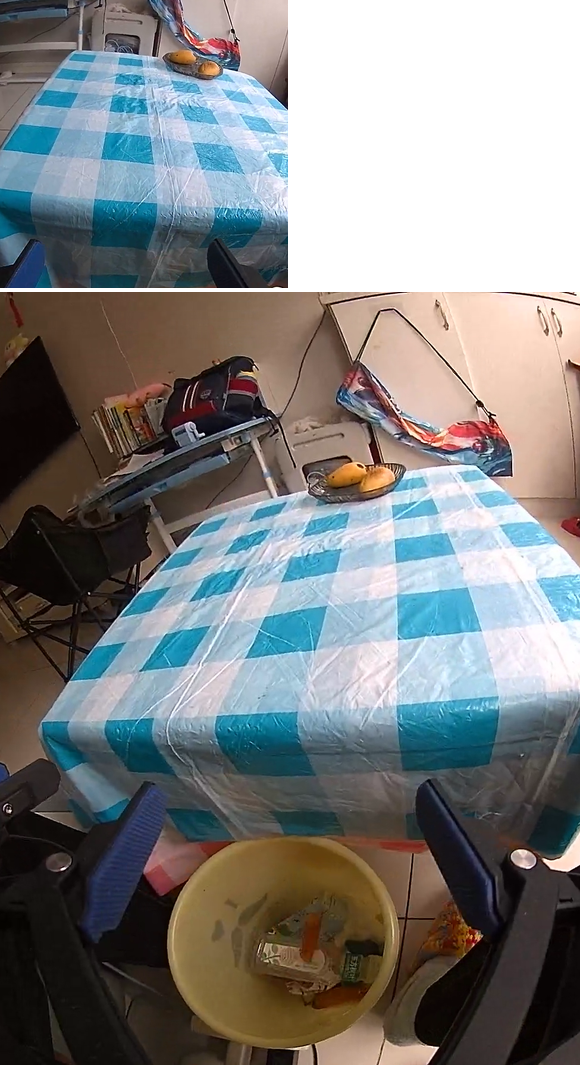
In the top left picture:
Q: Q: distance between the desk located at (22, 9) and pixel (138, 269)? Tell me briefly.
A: They're about 47.9 in apart.
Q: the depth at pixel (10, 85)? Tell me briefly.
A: I'd say 54.4 in.
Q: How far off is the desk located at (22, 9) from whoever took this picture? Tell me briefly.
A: Estimated at 37.8 in.
